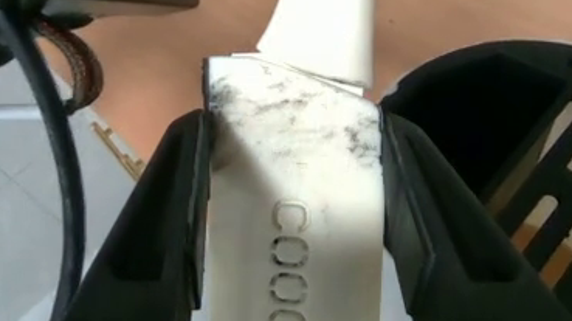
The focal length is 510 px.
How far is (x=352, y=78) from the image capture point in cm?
12.8

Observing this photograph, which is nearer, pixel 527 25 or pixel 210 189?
pixel 210 189

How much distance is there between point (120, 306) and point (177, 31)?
2.091ft

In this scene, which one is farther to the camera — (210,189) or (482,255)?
(210,189)

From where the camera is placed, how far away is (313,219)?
0.124 m

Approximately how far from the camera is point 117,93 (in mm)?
617

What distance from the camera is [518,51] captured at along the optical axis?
0.250m

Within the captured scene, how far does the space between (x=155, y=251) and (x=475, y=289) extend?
5.3 centimetres

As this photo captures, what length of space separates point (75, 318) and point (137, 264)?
1.5 centimetres

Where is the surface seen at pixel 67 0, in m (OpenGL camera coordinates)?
(-0.054, 0.039, -0.119)

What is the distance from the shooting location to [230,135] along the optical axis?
12.5 cm

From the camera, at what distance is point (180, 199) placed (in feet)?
0.317

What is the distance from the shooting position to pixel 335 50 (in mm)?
127

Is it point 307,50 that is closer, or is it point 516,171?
point 307,50

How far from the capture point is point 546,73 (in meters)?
0.241

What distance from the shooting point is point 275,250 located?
0.124 m

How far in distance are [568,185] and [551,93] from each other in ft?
0.169

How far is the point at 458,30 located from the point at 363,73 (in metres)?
0.484

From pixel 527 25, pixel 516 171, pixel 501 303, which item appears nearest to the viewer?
pixel 501 303

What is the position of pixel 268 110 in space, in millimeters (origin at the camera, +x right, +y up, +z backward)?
(-4, 13, -126)

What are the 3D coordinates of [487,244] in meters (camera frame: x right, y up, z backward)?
(0.036, -0.015, -0.093)

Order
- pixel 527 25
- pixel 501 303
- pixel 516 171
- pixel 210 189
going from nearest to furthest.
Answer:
pixel 501 303 < pixel 210 189 < pixel 516 171 < pixel 527 25
